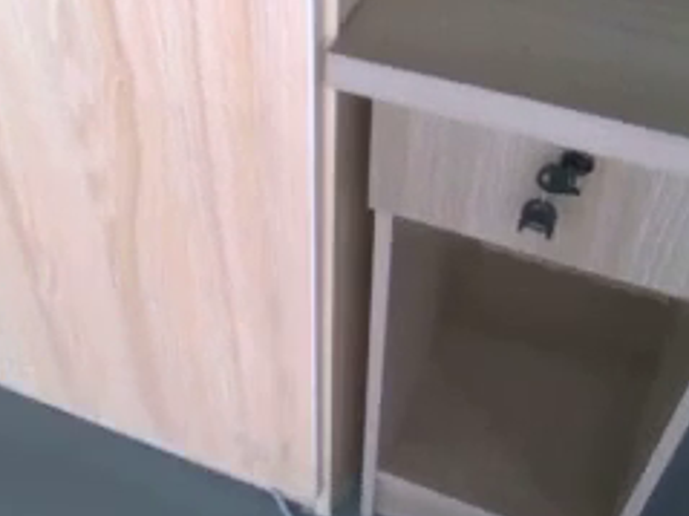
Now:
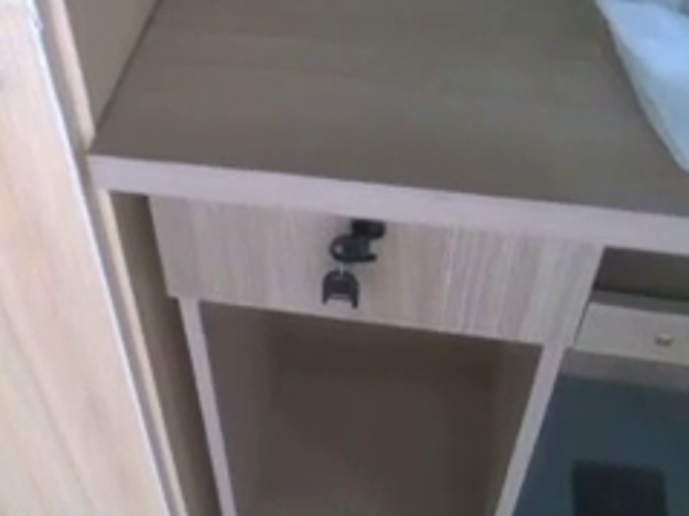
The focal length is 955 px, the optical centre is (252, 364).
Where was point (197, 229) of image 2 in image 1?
[412, 140]
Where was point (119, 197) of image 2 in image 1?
[345, 98]
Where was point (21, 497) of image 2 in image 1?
[182, 389]
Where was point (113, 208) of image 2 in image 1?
[337, 109]
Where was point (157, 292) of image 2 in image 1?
[357, 201]
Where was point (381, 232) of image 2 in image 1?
[590, 167]
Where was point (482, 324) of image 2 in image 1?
[670, 279]
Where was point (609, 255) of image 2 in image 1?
out of view
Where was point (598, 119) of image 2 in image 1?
out of view
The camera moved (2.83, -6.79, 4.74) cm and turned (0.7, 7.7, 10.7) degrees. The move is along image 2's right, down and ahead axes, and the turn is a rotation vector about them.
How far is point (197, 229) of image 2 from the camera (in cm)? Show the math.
Match in image 1: (412, 140)
Lens distortion: small
Without the rotation = (412, 140) rotated by (-0.7, -7.7, -10.7) degrees = (240, 141)
Disparity in y = 141 - 229 = -88 px
Pixels from centre = 141 - 364 = -223 px
Depth = (focal length * move down - pixels from centre * move ahead) / disparity = (955 * (-6.79) - (-223) * 4.74) / (-88) = (-6484.45 - (-1057.02)) / (-88) = -5427.43 / (-88) = 61.7 cm
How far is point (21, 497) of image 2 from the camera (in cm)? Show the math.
Match in image 1: (182, 389)
Lens distortion: small
Without the rotation = (182, 389) rotated by (-0.7, -7.7, -10.7) degrees = (59, 426)
Disparity in y = 426 - 497 = -71 px
Pixels from centre = 426 - 364 = 62 px
Depth = (focal length * move down - pixels from centre * move ahead) / disparity = (955 * (-6.79) - 62 * 4.74) / (-71) = (-6484.45 - 293.88) / (-71) = -6778.33 / (-71) = 95.5 cm
